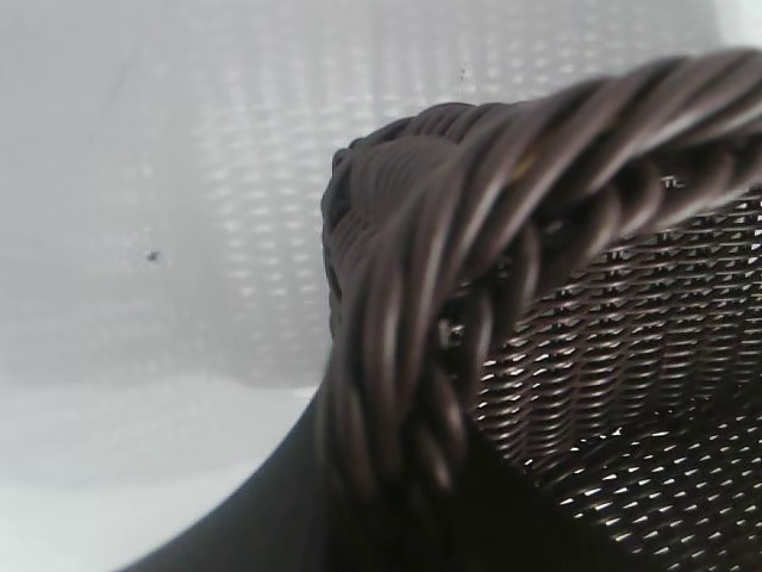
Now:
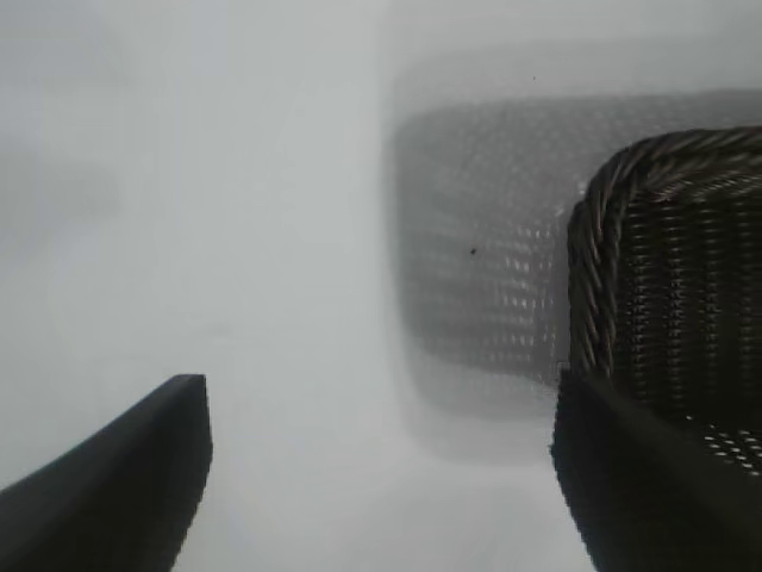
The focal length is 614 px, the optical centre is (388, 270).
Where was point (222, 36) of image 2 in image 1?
out of view
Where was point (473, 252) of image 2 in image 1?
[153, 257]
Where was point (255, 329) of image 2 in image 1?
out of view
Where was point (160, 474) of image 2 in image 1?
on the gripper
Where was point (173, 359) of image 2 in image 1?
out of view
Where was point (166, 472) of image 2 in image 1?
on the gripper
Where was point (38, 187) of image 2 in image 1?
out of view
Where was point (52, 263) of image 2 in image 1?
out of view
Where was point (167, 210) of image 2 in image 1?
out of view
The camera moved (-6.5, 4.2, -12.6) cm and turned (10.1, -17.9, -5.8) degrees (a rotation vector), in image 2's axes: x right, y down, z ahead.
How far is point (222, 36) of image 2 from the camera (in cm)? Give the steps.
Same point in image 1: out of view, so can't triangulate
Depth by eye ≈ 33.8 cm
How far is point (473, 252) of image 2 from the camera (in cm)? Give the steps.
Same point in image 1: (153, 257)
Lens distortion: small
With the camera's turn undone = (153, 257) rotated by (-10.1, 17.9, 5.8) degrees = (351, 351)
Shift in x = 351 - 473 = -122 px
Pixels from centre = 351 - 388 = -37 px
Depth = (focal length * move right - pixels from centre * move ahead) / shift = (614 * (-6.5) - (-37) * (-12.6)) / (-122) = (-3991 - 466.2) / (-122) = -4457.2 / (-122) = 36.5 cm
